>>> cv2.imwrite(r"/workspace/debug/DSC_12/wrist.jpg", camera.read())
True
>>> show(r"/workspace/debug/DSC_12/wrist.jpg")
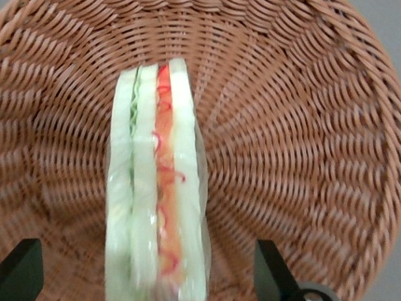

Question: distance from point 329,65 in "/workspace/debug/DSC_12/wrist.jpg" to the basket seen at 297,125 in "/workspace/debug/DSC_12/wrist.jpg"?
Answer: 5.0 centimetres.

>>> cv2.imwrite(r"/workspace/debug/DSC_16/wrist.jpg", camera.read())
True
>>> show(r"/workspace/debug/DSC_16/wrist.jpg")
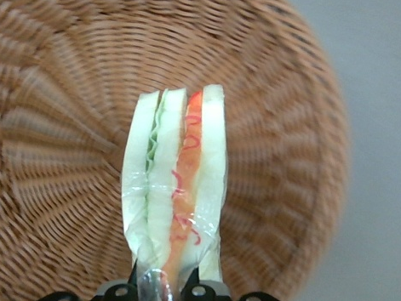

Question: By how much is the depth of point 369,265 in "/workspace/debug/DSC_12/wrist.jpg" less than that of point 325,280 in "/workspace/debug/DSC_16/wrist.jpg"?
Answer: 3.9 centimetres.

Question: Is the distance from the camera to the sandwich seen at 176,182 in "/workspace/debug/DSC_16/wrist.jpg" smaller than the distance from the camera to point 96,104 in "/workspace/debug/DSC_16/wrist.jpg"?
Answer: Yes.

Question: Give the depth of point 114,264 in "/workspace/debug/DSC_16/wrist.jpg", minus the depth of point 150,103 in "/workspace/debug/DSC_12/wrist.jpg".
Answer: 7.4 centimetres.

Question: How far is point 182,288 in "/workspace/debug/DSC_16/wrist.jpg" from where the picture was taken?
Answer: 12.1 centimetres.

